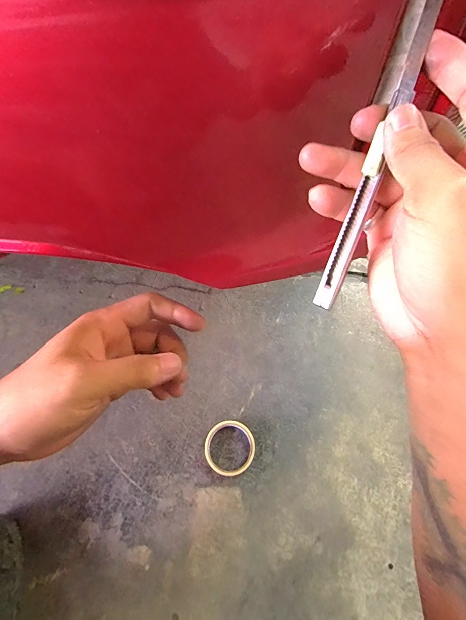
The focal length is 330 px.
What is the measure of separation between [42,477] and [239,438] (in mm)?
363

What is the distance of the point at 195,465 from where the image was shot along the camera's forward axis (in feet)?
2.073

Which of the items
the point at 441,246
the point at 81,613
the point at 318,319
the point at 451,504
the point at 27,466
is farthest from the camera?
the point at 318,319

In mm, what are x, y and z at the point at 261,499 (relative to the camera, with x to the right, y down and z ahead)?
(51, 331, 609)

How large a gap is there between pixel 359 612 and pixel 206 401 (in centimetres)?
39.8

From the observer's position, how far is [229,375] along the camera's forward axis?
0.708 m

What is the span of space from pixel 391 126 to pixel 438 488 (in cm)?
18.9

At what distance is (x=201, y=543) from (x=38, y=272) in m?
0.721

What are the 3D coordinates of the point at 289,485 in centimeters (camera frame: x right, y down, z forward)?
(10.1, 31.2, 62.0)

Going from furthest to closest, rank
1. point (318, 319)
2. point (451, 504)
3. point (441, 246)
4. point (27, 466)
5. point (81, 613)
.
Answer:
point (318, 319) → point (27, 466) → point (81, 613) → point (451, 504) → point (441, 246)

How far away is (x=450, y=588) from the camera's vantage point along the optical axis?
0.185m

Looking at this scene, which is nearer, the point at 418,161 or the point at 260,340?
the point at 418,161

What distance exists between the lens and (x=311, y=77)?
227 mm

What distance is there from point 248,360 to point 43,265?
595 mm

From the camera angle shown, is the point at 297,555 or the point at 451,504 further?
the point at 297,555

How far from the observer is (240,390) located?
0.696 meters

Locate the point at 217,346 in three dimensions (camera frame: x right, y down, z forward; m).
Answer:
(-0.035, 0.079, 0.739)

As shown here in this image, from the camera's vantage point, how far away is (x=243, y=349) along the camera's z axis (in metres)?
0.736

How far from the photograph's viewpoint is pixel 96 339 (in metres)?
0.234

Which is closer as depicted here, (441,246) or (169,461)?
(441,246)

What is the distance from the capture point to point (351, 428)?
2.173 feet

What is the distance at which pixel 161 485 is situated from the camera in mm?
620

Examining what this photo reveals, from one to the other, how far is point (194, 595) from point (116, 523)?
167 millimetres
